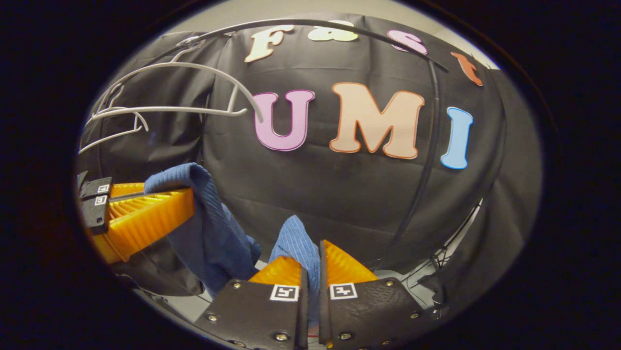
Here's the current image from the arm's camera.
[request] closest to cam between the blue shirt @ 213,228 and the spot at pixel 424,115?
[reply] The blue shirt @ 213,228
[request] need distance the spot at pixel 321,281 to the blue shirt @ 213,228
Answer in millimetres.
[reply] Approx. 93 mm
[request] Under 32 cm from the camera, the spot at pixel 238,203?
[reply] Nope
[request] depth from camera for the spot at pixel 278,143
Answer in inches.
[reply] Approx. 24.0 in
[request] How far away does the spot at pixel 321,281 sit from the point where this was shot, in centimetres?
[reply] Approx. 6.9 cm
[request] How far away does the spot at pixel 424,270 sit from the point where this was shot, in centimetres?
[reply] Approx. 102.3 cm
